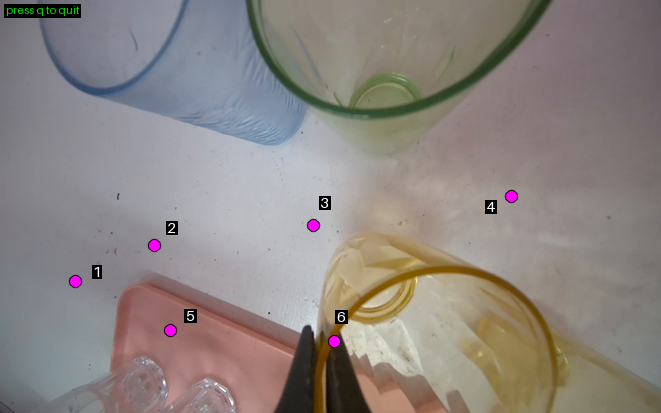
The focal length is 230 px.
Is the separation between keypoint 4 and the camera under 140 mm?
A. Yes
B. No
B
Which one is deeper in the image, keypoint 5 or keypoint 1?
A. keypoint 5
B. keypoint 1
B
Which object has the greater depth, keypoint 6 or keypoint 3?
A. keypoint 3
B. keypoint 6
A
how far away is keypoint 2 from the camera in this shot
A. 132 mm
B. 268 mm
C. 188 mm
B
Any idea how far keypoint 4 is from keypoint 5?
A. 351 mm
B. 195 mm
A
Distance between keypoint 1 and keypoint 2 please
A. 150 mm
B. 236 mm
A
